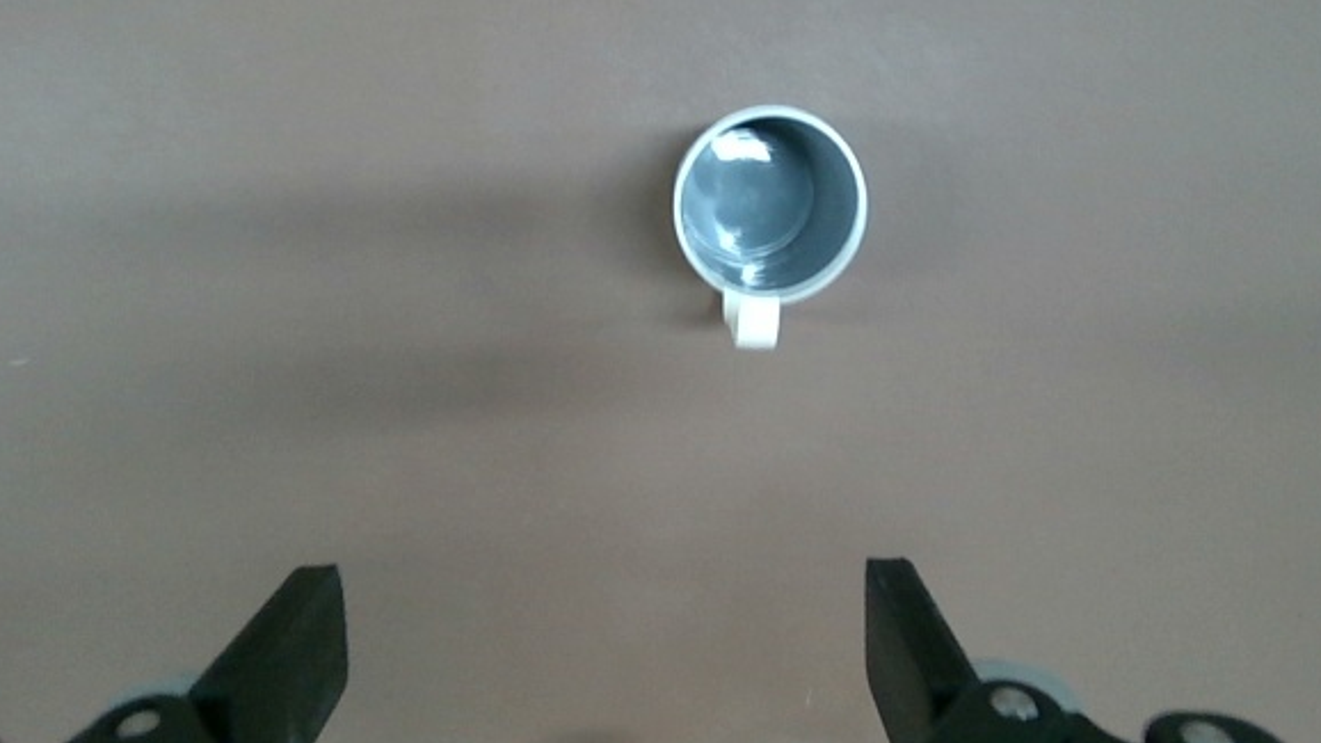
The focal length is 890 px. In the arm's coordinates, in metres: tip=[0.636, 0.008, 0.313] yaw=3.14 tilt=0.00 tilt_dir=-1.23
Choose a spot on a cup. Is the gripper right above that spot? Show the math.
Cup: at (766, 188)
Going straight down, the gripper lands at: (638, 301)
Offset right in the image ~ 0.068 m
Offset up in the image ~ 0.059 m
Image right, in the arm's axes = (cos(yaw), sin(yaw)) = (cos(3.14), sin(3.14)) = (-1.000, 0.002)
Image up, in the arm's axes = (-sin(yaw), cos(yaw)) = (-0.002, -1.000)
Move = offset right * image right + offset up * image up = 0.068 * (-1.000, 0.002) + 0.059 * (-0.002, -1.000) = (-0.068, -0.059) m
Goal = tip + move = (0.636, 0.008) + (-0.068, -0.059) = (0.568, -0.051) m
Length of the move = sqrt((-0.068)**2 + (-0.059)**2) = 0.090 m
Lined up (within 0.02 m)? 0.090 >= 0.02, so no
